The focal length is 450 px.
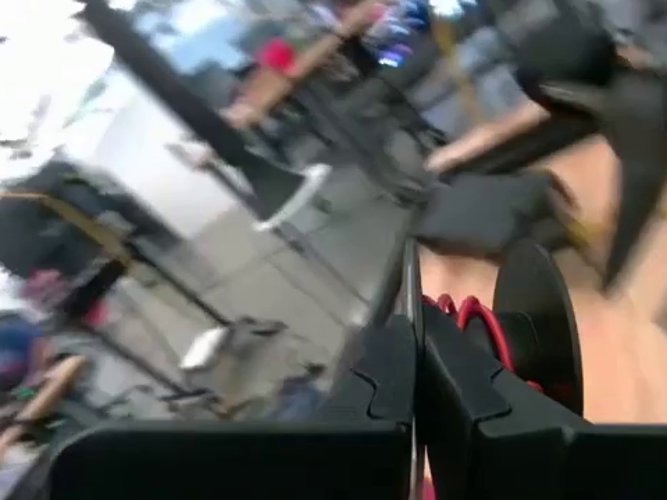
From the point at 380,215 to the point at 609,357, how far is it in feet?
8.473

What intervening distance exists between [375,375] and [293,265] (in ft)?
10.672

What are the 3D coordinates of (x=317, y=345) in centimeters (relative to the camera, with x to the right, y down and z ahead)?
(-7.3, 46.3, 220.3)

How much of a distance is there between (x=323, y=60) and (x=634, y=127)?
2.446 metres

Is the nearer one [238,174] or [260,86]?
[238,174]

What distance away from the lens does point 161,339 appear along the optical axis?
3201 millimetres

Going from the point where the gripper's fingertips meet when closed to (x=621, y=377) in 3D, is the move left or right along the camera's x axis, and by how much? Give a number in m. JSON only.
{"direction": "right", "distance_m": 0.149}

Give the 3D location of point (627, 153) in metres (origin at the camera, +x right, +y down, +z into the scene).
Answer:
(0.117, -0.038, 0.168)

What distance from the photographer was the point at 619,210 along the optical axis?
0.561ft

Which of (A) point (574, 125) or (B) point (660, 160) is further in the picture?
(A) point (574, 125)

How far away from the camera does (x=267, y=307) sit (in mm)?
3092

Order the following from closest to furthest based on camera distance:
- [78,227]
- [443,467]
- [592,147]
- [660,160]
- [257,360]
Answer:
1. [443,467]
2. [660,160]
3. [592,147]
4. [78,227]
5. [257,360]

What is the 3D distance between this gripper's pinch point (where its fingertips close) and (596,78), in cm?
15.3

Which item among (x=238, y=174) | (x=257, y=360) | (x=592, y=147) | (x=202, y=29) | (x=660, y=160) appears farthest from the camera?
(x=202, y=29)

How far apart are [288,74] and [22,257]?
1.542m

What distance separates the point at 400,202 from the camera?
2.656 m

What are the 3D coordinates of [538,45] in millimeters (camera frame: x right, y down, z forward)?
(92, -93, 195)

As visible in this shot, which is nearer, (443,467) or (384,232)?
(443,467)

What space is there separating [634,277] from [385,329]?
277 millimetres

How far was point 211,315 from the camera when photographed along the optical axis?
9.530ft

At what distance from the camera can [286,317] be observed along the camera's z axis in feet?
8.988

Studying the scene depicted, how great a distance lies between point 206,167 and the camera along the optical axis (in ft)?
10.618

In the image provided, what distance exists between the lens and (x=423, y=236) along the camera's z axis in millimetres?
481

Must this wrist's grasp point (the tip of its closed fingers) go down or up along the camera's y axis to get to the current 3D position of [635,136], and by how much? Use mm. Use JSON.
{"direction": "up", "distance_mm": 64}

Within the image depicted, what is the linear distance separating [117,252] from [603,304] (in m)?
2.504

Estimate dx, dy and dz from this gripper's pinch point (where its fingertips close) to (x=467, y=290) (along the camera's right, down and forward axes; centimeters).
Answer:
(10.6, 1.8, 30.5)

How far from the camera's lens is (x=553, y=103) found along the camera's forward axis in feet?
0.694
